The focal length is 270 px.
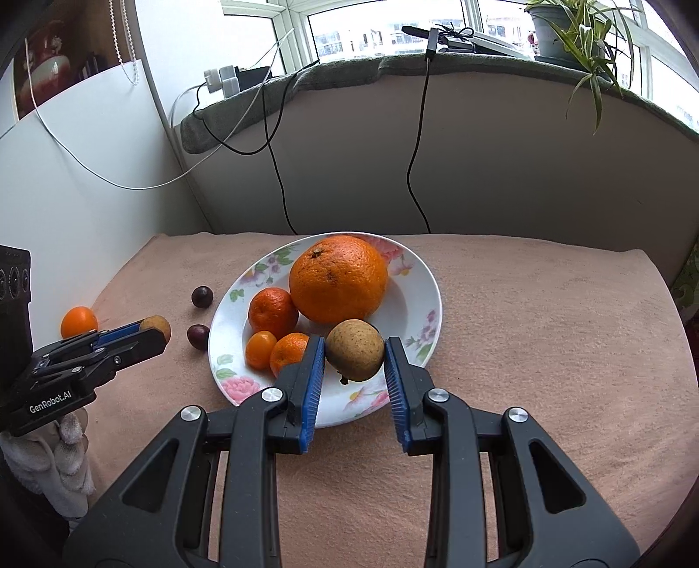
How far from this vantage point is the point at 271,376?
17.8 cm

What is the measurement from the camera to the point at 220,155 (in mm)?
435

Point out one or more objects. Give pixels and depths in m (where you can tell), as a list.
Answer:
- small kumquat (260, 348): 0.176 m
- peach cloth (546, 328): 0.168 m
- white wall (88, 175)
- loose orange (79, 321)

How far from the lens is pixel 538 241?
236mm

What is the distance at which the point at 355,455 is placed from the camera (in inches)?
5.40

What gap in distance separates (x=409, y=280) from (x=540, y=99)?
31.1 cm

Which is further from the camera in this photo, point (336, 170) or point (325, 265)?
point (336, 170)

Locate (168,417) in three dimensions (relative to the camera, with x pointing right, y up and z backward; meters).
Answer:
(-0.159, -0.123, -0.170)

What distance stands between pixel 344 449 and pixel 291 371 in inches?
3.46

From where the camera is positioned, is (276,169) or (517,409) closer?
(517,409)

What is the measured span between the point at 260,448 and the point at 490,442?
0.219 ft

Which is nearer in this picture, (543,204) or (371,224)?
(543,204)

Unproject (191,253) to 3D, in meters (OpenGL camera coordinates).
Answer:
(-0.243, 0.035, -0.355)

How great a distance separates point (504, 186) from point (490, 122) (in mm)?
98

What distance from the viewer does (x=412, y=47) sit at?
0.78 metres

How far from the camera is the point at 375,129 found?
334 millimetres

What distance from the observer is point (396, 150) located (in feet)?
1.14

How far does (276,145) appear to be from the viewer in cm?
38.8
